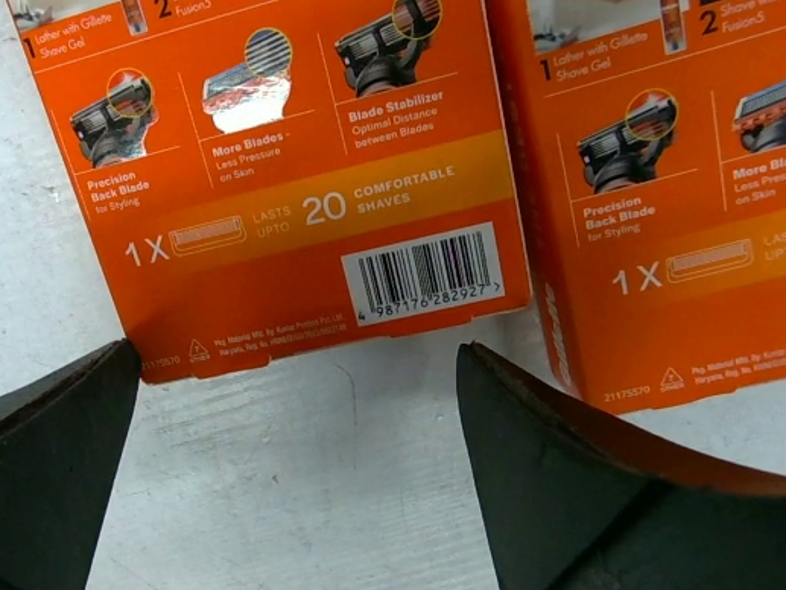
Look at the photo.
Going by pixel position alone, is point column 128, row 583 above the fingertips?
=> no
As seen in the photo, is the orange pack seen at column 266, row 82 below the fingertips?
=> no
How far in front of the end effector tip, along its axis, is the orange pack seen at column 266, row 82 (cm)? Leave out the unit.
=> 3.1
